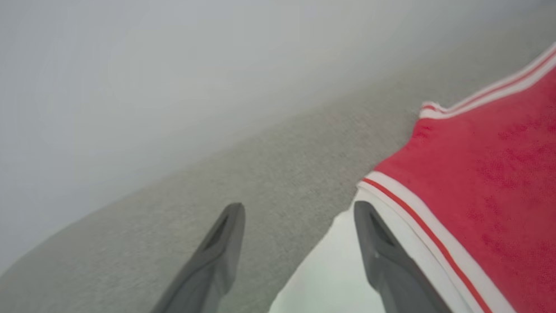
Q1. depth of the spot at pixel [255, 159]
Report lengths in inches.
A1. Maybe 10.8 in.

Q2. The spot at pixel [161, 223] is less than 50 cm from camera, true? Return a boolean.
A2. True

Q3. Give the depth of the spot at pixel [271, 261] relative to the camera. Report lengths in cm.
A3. Depth: 19.9 cm.

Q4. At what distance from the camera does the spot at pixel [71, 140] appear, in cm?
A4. About 36.5 cm.

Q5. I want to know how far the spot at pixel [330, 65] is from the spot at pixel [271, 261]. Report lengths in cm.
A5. About 29.7 cm apart.

